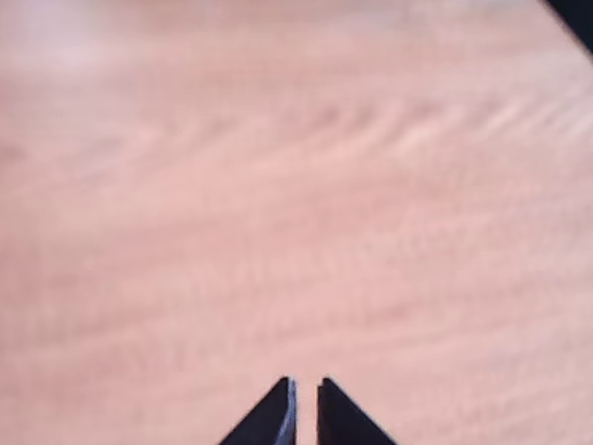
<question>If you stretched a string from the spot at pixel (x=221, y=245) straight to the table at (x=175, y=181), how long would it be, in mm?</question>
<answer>38 mm.</answer>
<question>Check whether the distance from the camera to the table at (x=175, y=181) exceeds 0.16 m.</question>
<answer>Yes.</answer>
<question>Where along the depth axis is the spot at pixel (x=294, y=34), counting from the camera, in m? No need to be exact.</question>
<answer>0.36 m.</answer>
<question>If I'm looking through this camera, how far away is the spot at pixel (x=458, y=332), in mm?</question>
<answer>242 mm.</answer>
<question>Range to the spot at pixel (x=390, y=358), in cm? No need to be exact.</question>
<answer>23 cm.</answer>
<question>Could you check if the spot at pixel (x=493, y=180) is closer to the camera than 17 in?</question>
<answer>Yes.</answer>
